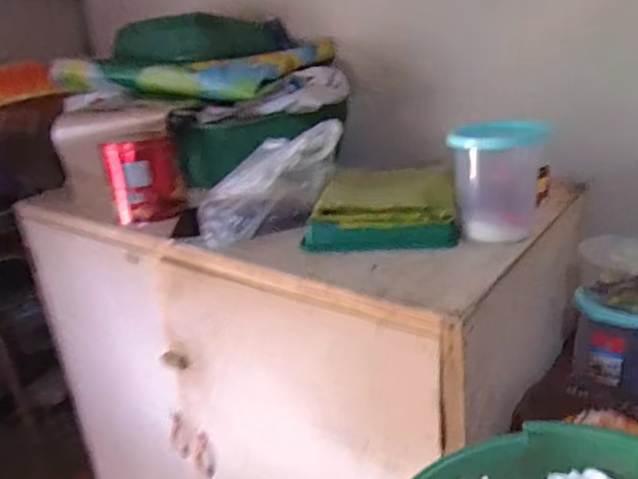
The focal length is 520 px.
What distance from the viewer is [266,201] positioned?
34.52 inches

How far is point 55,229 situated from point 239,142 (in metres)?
0.55

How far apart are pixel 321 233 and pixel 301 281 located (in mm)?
89

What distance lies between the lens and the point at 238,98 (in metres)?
1.15

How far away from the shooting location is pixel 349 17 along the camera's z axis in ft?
4.56

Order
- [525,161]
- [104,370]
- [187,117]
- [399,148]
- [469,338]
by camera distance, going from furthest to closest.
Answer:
1. [104,370]
2. [399,148]
3. [187,117]
4. [525,161]
5. [469,338]

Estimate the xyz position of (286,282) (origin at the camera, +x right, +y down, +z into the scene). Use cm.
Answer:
(-4.7, 6.2, 76.0)

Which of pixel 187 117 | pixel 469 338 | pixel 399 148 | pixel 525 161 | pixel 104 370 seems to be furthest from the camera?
pixel 104 370

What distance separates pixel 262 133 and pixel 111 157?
34.2 cm

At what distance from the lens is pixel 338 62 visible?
4.663 ft

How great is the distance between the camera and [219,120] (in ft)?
3.76

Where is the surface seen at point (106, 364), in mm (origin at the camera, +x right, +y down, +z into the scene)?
(-664, 390, 1622)

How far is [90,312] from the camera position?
152.9cm

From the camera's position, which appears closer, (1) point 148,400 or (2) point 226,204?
(2) point 226,204

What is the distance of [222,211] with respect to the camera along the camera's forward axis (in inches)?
34.55

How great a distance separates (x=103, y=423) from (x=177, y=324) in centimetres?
88.6

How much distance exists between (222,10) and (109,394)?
47.50 inches

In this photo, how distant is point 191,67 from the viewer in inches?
43.50

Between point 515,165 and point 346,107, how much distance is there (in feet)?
2.33

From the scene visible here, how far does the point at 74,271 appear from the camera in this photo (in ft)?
4.62

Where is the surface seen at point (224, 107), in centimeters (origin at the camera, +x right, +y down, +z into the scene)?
(-20.6, -28.8, 114.4)

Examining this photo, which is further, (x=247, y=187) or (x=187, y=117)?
(x=187, y=117)

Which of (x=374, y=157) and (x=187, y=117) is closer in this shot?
(x=187, y=117)
